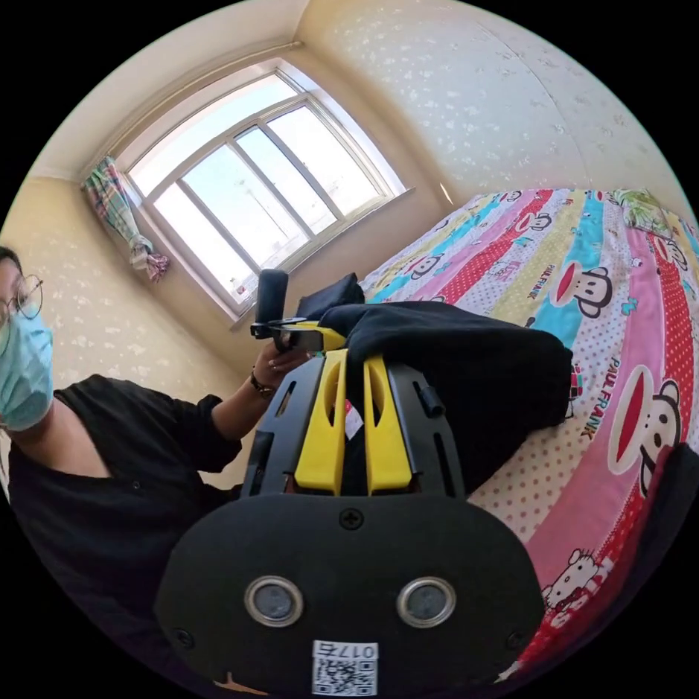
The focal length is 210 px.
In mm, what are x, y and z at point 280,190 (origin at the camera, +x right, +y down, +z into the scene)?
(-508, -1167, 1238)

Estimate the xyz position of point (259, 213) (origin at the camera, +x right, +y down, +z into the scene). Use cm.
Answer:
(-65.3, -99.4, 125.9)

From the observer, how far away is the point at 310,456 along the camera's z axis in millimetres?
64

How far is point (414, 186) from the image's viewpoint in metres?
1.28

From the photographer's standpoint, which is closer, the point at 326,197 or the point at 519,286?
the point at 519,286

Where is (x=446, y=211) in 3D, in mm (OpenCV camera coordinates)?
(778, -1125, 1382)

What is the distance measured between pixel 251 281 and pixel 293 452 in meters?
1.61

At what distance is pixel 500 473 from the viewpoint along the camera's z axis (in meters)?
0.20

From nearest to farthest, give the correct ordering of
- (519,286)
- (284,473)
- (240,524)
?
(240,524) → (284,473) → (519,286)

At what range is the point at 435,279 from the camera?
0.66 m

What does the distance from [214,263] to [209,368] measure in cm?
76.1

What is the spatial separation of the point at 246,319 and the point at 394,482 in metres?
1.48

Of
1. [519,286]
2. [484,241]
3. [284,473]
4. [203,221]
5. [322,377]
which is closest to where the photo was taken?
[284,473]

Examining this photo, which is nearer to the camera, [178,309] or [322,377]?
[322,377]

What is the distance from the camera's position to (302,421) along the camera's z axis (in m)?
0.07

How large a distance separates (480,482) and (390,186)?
1.86 metres

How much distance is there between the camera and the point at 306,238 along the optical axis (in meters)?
1.44

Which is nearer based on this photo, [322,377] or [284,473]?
[284,473]

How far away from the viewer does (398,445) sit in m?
0.07

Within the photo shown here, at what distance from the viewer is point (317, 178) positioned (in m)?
1.28

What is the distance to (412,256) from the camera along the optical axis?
36.30 inches

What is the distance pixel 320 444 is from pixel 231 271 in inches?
64.85

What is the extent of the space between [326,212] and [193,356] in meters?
1.38
